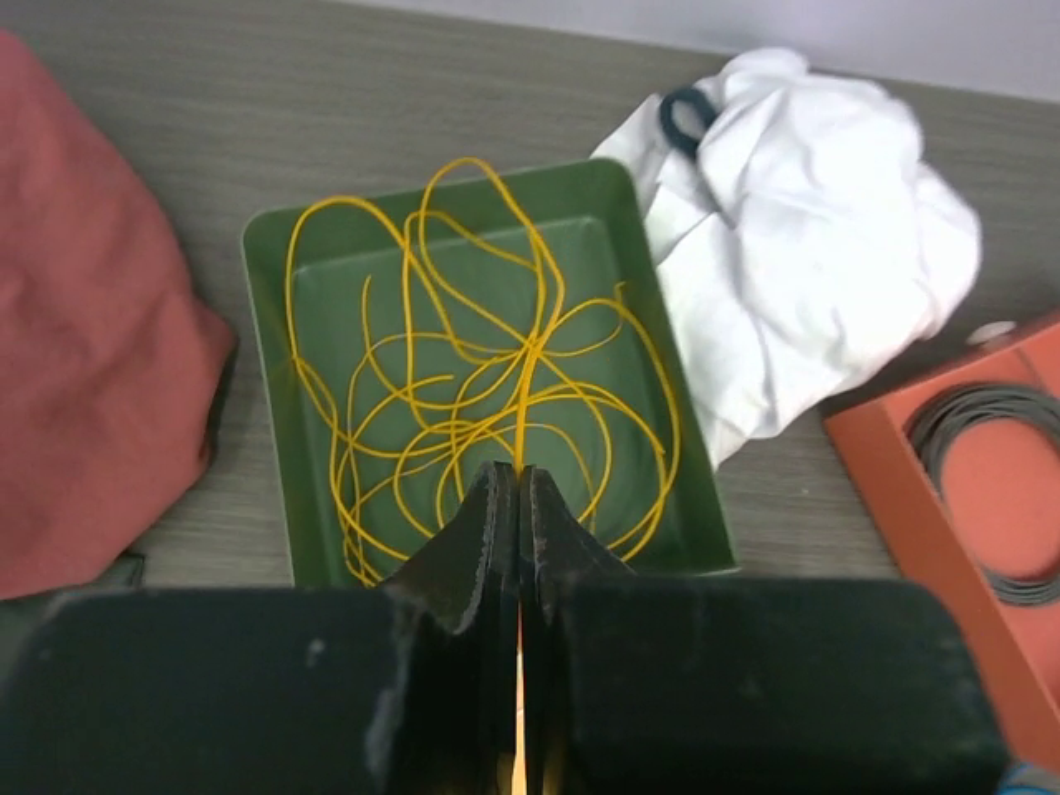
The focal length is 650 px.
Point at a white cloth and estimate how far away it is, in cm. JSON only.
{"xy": [812, 216], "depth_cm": 30.5}
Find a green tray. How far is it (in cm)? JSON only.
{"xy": [588, 207], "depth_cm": 34.8}
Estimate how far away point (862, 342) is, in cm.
30.5
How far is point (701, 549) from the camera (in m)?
0.303
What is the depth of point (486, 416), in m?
0.335
